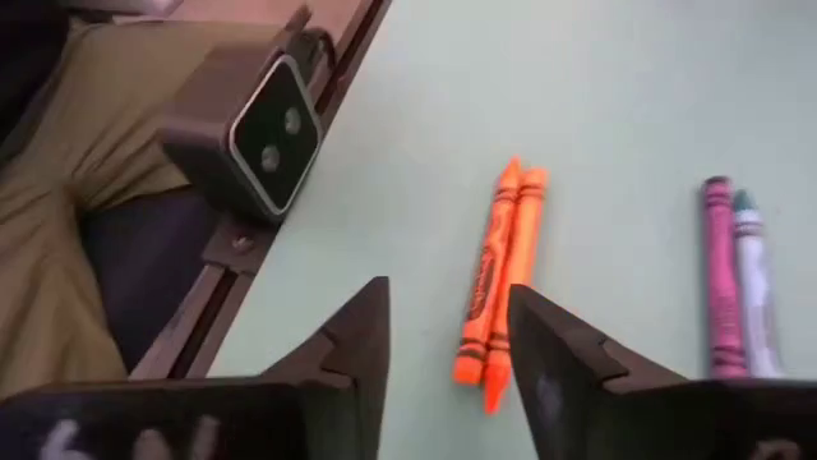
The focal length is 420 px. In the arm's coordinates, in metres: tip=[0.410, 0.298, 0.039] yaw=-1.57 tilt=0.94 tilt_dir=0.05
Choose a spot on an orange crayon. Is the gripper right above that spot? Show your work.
Orange crayon: at (469, 362)
Spot straight below the gripper: (453, 338)
Gap right in the picture ~ 0.004 m
Gap up in the picture ~ -0.010 m
Picture right, in the arm's axes = (cos(yaw), sin(yaw)) = (cos(-1.57), sin(-1.57)) = (0.001, -1.000)
Picture up, in the arm's axes = (-sin(yaw), cos(yaw)) = (1.000, 0.001)
Move = gap right * picture right + gap up * picture up = 0.004 * (0.001, -1.000) + (-0.010) * (1.000, 0.001) = (-0.010, -0.004) m
New position = tip + move = (0.410, 0.298) + (-0.010, -0.004) = (0.400, 0.294) m
Length of the move = sqrt((-0.010)**2 + (-0.004)**2) = 0.011 m
Lined up (within 0.02 m)? 0.011 < 0.02, so yes
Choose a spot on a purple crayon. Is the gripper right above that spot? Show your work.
Purple crayon: at (728, 357)
Spot straight below the gripper: (453, 338)
Gap right in the picture ~ 0.084 m
Gap up in the picture ~ -0.008 m
Picture right, in the arm's axes = (cos(yaw), sin(yaw)) = (cos(-1.57), sin(-1.57)) = (0.001, -1.000)
Picture up, in the arm's axes = (-sin(yaw), cos(yaw)) = (1.000, 0.001)
Move = gap right * picture right + gap up * picture up = 0.084 * (0.001, -1.000) + (-0.008) * (1.000, 0.001) = (-0.008, -0.084) m
New position = tip + move = (0.410, 0.298) + (-0.008, -0.084) = (0.402, 0.214) m
Length of the move = sqrt((-0.008)**2 + (-0.084)**2) = 0.084 m
Lined up (within 0.02 m)? 0.084 >= 0.02, so no
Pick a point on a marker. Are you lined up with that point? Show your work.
Marker: at (753, 263)
Spot straight below the gripper: (453, 338)
Gap right in the picture ~ 0.104 m
Gap up in the picture ~ 0.023 m
Picture right, in the arm's axes = (cos(yaw), sin(yaw)) = (cos(-1.57), sin(-1.57)) = (0.001, -1.000)
Picture up, in the arm's axes = (-sin(yaw), cos(yaw)) = (1.000, 0.001)
Move = gap right * picture right + gap up * picture up = 0.104 * (0.001, -1.000) + 0.023 * (1.000, 0.001) = (0.023, -0.104) m
New position = tip + move = (0.410, 0.298) + (0.023, -0.104) = (0.433, 0.194) m
Length of the move = sqrt(0.023**2 + (-0.104)**2) = 0.107 m
Lined up (within 0.02 m)? 0.107 >= 0.02, so no
